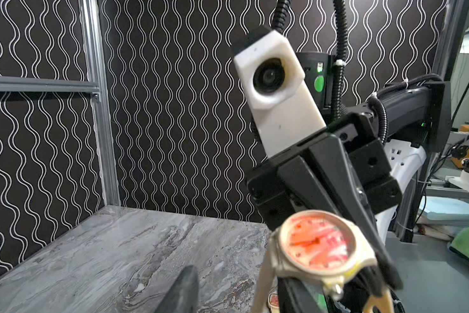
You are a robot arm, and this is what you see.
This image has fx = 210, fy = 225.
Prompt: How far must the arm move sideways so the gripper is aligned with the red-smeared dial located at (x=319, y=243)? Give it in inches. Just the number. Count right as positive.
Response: 1.2

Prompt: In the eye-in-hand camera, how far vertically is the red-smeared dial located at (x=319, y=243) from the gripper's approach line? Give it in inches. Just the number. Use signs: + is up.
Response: 0.8

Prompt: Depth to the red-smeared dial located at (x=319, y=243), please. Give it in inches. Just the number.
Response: 3.4

